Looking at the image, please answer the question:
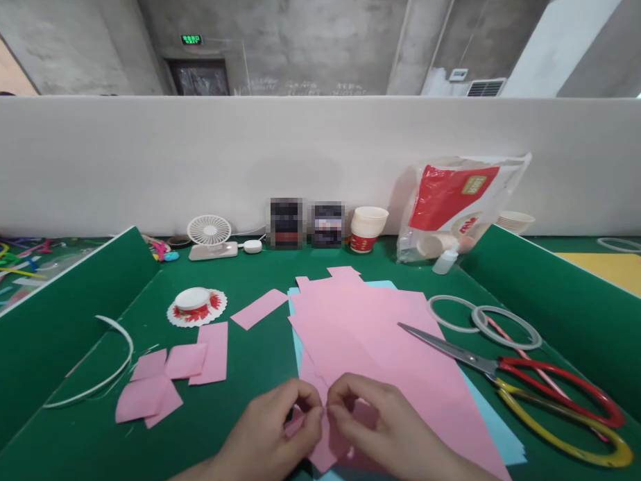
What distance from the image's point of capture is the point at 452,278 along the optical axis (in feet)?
1.693

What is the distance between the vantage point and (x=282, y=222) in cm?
56.1

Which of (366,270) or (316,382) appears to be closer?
(316,382)

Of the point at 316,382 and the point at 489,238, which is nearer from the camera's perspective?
the point at 316,382

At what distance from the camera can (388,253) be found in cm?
59.1

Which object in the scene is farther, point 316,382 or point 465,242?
point 465,242

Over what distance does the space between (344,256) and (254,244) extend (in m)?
0.230

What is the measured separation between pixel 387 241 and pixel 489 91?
5517 mm

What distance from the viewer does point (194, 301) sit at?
0.355 metres

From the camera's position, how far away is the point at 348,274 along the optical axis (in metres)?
0.499

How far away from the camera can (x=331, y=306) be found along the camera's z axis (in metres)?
0.405

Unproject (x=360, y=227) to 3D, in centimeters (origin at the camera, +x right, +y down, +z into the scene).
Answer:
(8.7, -4.0, 51.2)

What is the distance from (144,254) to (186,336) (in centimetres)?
24.0

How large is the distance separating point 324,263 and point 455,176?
0.334 m

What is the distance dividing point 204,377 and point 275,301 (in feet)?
0.561

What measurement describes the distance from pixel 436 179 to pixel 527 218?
33.6 centimetres

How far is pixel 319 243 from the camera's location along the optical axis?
2.024 feet

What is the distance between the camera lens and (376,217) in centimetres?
49.3

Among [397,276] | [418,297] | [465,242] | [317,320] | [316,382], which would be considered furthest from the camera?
[465,242]

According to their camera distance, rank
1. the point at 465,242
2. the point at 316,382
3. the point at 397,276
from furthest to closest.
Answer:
the point at 465,242, the point at 397,276, the point at 316,382

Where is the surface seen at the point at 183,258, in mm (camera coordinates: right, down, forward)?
(-334, 58, 512)

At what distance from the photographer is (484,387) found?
303 millimetres

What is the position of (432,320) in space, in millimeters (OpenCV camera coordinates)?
(187, 178, 398)
